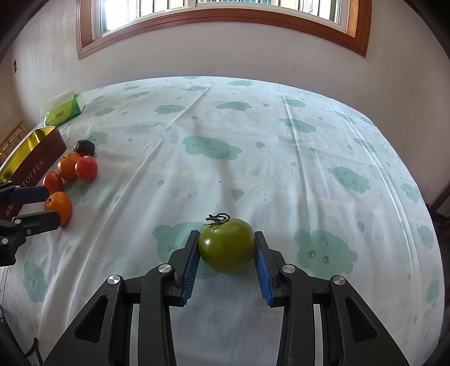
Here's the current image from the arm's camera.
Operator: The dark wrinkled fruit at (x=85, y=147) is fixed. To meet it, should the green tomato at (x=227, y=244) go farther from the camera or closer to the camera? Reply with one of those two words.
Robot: farther
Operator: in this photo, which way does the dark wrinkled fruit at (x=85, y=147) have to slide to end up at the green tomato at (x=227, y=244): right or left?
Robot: right
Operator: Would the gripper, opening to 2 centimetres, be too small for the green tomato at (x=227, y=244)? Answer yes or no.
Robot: yes
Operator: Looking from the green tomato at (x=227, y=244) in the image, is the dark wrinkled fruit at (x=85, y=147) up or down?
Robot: up
